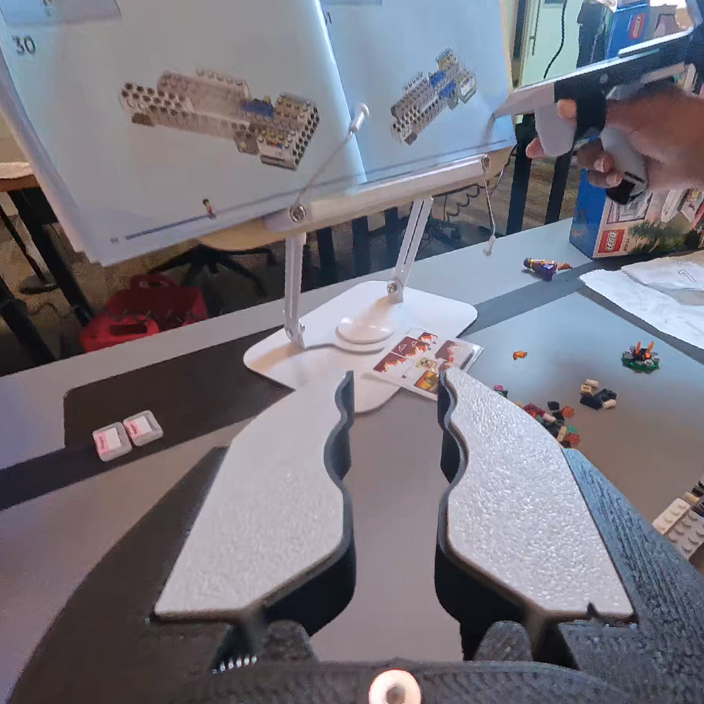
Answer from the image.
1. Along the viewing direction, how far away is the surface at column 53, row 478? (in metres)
0.342 m
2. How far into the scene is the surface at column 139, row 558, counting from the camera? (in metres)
0.070 m
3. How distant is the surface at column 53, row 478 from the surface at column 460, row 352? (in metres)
0.354 m
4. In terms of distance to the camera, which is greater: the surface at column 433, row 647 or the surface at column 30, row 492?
The surface at column 30, row 492
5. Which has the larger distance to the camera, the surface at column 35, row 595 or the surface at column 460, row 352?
The surface at column 460, row 352
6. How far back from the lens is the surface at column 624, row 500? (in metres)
0.073 m
